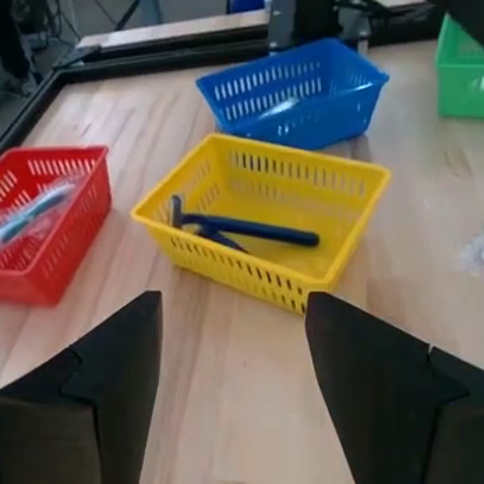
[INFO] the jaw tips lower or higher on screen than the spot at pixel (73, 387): higher
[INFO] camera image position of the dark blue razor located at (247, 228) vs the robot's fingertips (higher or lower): higher
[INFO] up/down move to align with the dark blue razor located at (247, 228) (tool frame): down: 2.2 inches
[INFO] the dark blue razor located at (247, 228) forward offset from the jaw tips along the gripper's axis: 9.0 inches
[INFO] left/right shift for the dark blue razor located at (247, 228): right: 1.1 inches
